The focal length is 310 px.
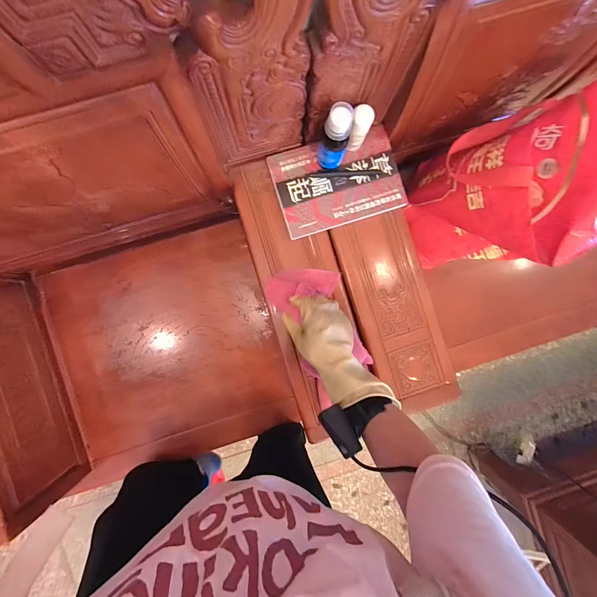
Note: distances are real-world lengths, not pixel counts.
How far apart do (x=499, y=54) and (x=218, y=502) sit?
692mm

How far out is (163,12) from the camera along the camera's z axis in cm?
27.0

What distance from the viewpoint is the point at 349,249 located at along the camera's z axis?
601 millimetres

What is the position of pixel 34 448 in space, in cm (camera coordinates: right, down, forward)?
(-56.5, 32.2, 66.3)

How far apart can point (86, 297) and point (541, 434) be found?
188.1cm

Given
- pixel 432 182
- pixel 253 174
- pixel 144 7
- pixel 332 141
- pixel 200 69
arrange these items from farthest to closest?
1. pixel 432 182
2. pixel 253 174
3. pixel 332 141
4. pixel 200 69
5. pixel 144 7

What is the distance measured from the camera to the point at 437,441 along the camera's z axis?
4.404ft

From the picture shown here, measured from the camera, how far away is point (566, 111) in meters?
0.436

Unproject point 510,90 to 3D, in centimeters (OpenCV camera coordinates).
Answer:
(38.8, -37.9, 56.5)

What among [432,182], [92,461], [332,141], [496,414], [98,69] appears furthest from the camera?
[496,414]

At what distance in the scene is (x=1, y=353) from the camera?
0.655 meters

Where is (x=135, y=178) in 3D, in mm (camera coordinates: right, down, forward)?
(-262, -192, 495)

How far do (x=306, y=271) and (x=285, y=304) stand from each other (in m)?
0.075

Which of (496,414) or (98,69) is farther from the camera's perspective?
(496,414)

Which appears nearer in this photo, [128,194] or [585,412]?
[128,194]

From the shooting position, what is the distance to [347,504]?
1304mm

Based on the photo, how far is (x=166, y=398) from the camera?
2.710 ft

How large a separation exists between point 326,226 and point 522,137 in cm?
33.3

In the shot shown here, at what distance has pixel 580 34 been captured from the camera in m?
0.471

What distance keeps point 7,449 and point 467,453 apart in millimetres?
1534

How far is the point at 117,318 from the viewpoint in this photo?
0.808 meters

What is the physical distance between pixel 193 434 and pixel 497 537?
2.561 ft
